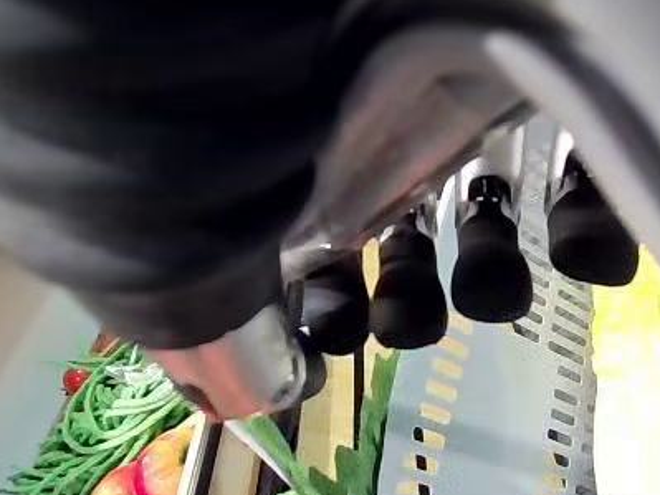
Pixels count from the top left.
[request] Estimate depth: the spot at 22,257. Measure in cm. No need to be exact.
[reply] 7
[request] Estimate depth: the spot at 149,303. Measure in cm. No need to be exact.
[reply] 7
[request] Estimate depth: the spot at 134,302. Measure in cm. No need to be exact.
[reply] 7
